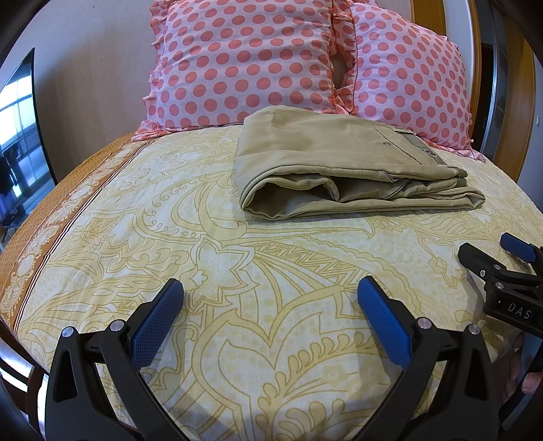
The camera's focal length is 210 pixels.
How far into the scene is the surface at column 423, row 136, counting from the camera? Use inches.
Around 15 inches.

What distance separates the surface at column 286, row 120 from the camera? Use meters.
0.30 meters, roughly.

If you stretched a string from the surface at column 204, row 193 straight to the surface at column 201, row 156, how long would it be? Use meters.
Looks like 0.10 meters.

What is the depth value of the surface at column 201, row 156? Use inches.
11 inches from the camera.

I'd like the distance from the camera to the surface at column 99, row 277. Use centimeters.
Its depth is about 12 centimeters.

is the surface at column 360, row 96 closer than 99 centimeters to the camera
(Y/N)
Y

